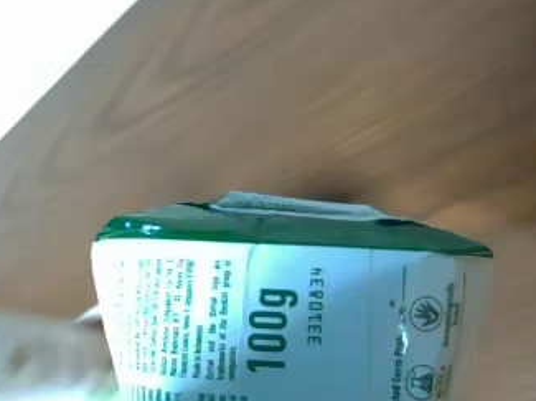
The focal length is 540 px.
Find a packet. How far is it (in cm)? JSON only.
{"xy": [292, 304], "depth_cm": 6.8}
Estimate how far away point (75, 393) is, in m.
0.30
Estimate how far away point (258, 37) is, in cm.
39.2
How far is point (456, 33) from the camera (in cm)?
29.4
